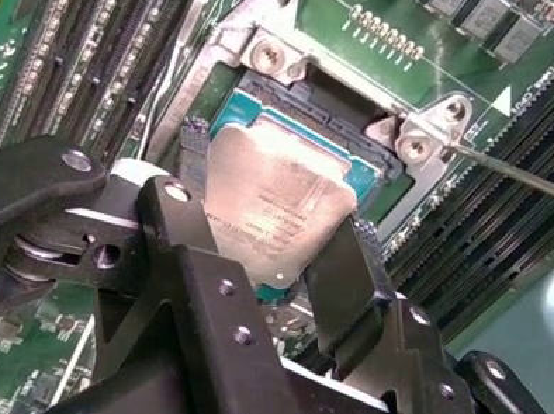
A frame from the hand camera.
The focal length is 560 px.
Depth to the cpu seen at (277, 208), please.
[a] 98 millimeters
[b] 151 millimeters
b
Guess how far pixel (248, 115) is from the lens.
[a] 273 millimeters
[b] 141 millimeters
b
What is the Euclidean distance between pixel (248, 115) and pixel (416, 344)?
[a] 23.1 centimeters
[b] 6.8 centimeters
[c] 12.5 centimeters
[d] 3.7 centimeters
b
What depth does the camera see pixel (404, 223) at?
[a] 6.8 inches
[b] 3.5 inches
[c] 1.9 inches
a
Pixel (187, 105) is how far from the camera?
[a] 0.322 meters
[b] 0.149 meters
b
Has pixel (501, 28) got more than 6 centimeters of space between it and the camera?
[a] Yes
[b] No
a
